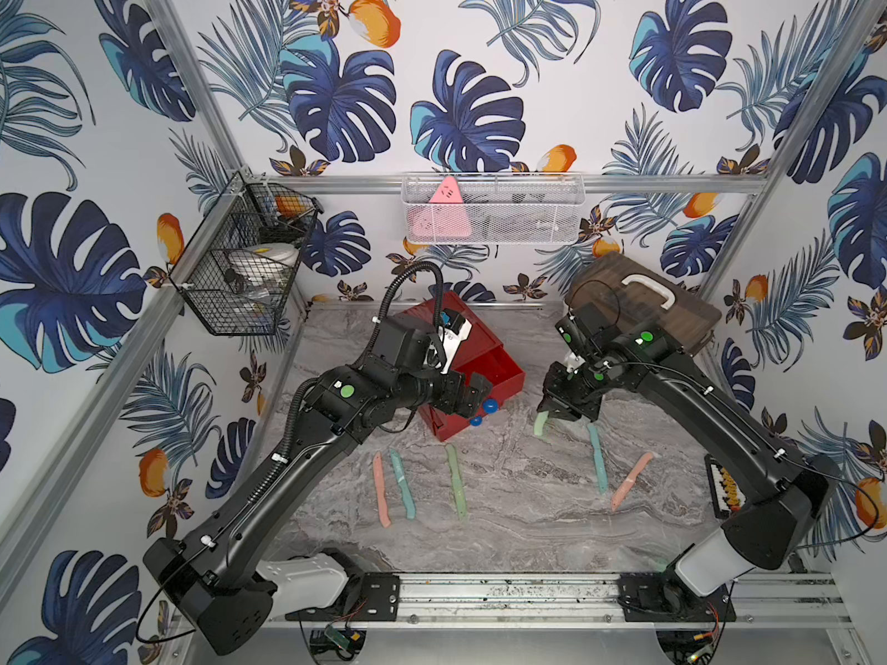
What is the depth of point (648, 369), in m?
0.498
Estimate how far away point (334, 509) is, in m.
0.869
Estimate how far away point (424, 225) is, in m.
0.920
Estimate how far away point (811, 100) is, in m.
0.811
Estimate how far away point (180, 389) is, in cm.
77.2
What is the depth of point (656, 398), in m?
0.514
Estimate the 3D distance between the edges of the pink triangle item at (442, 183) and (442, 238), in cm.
11.6
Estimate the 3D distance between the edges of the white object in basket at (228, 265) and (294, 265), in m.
0.129
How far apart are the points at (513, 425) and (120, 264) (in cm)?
78.8
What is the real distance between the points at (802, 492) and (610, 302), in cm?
60.7
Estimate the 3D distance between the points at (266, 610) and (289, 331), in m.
0.892
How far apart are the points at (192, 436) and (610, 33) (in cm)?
108.7
